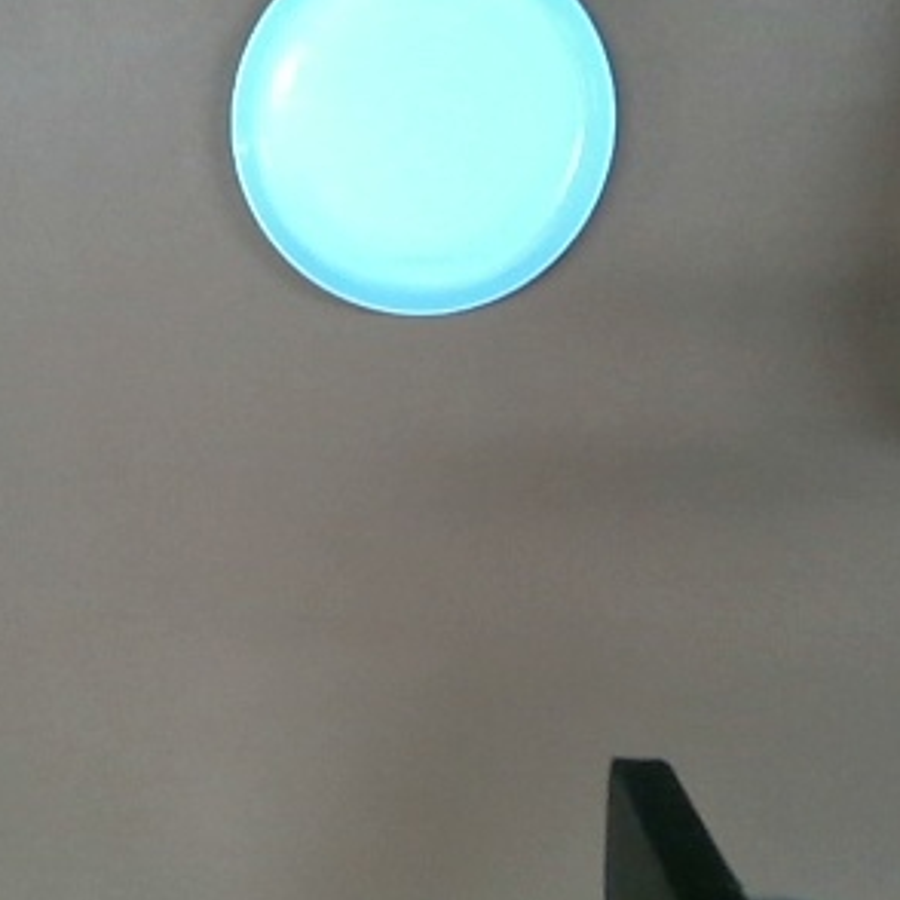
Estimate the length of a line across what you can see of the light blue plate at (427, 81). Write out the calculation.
True size ~ 18.4 cm
Edge pixels: (234, 119), (613, 119)
Size in the image = 613 - 234 = 379 px
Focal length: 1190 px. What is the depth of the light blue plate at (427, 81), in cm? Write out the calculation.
Depth = focal length * true size / size in the image = 1190 * 18.4 / 379 = 57.8 cm
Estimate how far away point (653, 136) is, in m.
0.591
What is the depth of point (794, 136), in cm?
58.8
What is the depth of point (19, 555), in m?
0.645
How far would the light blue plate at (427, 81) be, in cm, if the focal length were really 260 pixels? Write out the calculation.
Depth = focal length * true size / size in the image = 260 * 18.4 / 379 = 12.6 cm
